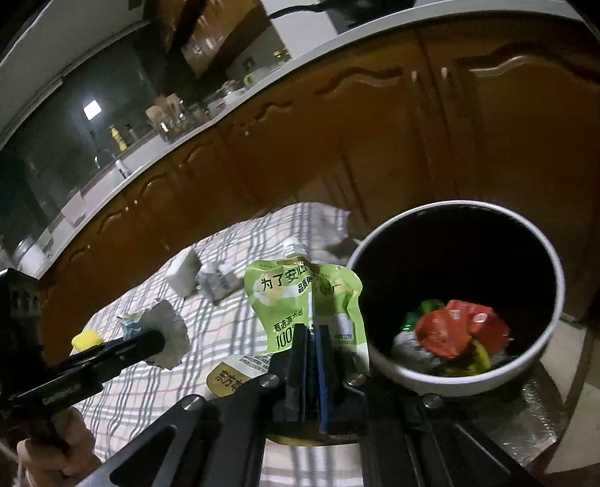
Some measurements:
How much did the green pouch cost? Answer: The photo doesn't show what the pouch cost.
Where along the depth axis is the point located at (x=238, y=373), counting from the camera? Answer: 10.3 cm
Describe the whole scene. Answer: A black gripper is over a checked cloth in a kitchen, with a green pouch with Chinese writing in front of it and several small items scattered around. A round bin with a dark inside stands to the right and holds some colourful items. Brown wooden cabinets with a pale countertop run along the background.
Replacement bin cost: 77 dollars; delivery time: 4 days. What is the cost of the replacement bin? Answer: The replacement bin costs 77 dollars.
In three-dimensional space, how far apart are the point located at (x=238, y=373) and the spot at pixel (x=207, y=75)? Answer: 242.2 cm
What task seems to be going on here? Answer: Clearing rubbish into a bin.
